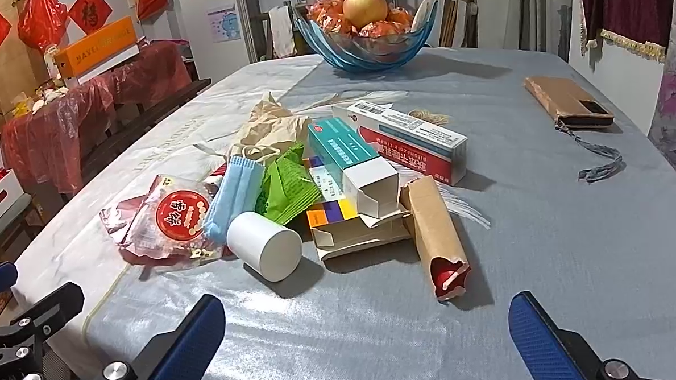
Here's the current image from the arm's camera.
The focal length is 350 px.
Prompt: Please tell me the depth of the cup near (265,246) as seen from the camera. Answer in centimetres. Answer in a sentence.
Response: Measured from the camera, the cup near (265,246) is 21.4 centimetres away.

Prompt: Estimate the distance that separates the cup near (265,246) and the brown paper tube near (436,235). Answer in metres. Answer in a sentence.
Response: The cup near (265,246) and the brown paper tube near (436,235) are 0.107 metres apart.

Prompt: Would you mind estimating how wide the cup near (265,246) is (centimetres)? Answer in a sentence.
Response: The width across the cup near (265,246) works out to 3.3 centimetres.

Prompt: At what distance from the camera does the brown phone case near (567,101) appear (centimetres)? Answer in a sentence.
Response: In camera coordinates, the brown phone case near (567,101) has a depth of 39.0 centimetres.

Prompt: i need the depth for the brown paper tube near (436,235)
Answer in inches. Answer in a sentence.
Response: The distance between the lens and the brown paper tube near (436,235) is 8.3 inches.

